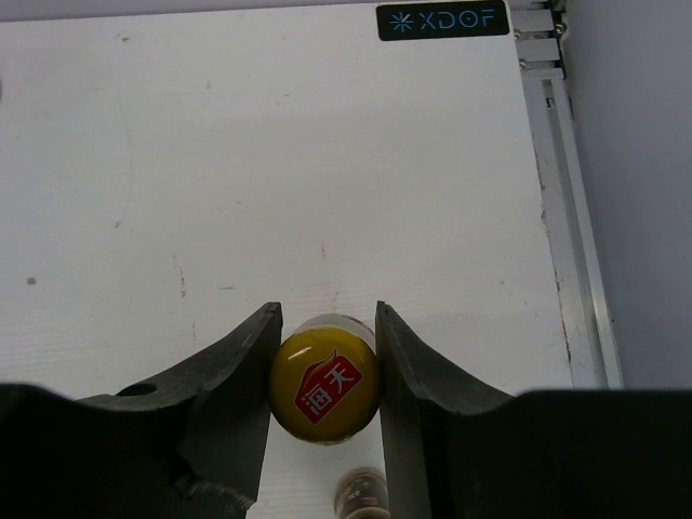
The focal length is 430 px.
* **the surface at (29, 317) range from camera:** 0.304 meters
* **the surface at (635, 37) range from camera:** 0.300 meters
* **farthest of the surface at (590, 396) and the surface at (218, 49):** the surface at (218, 49)
